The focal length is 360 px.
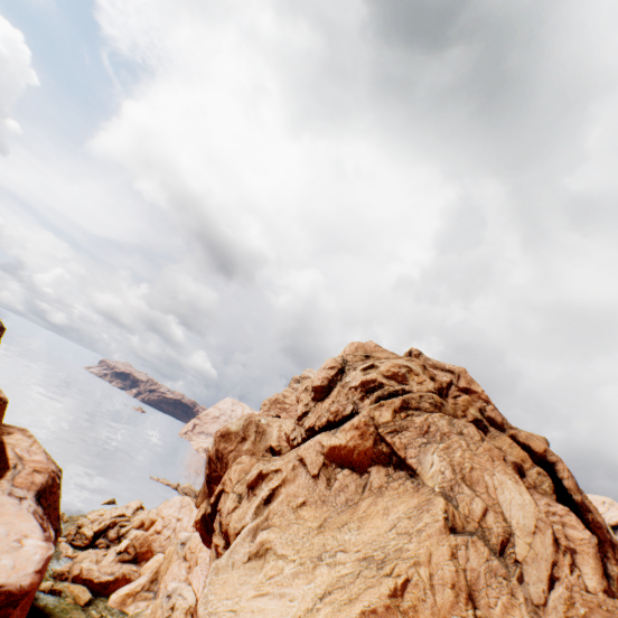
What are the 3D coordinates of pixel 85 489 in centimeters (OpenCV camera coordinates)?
(-4188, 3471, 6618)

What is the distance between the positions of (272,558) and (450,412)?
18775mm

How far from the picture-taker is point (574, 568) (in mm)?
22400

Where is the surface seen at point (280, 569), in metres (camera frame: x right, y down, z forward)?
(-1.52, 14.27, 18.82)

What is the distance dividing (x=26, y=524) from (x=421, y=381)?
30.1 m

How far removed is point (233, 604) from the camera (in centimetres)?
1739

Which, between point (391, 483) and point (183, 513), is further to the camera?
point (183, 513)

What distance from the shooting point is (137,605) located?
39.2 meters

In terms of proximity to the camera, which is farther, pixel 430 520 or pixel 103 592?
pixel 103 592

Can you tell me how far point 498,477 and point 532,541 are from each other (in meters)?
3.91

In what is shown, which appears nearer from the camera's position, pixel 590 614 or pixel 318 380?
pixel 590 614

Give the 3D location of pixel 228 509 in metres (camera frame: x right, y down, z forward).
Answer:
(-5.75, 14.79, 25.32)

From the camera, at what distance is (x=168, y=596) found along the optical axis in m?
31.8

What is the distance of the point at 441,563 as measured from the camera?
18.7 meters

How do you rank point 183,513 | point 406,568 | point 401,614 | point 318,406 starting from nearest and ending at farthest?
point 401,614 < point 406,568 < point 318,406 < point 183,513

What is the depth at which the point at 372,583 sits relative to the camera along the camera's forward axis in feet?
57.3

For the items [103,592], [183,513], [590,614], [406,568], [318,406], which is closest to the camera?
[406,568]

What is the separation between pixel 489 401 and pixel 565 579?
14.2m

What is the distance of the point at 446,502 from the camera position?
857 inches

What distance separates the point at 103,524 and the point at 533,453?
55.2 meters

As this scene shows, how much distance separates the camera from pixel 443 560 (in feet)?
61.8

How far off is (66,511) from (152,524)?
1644cm

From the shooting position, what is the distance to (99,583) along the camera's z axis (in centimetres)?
3985
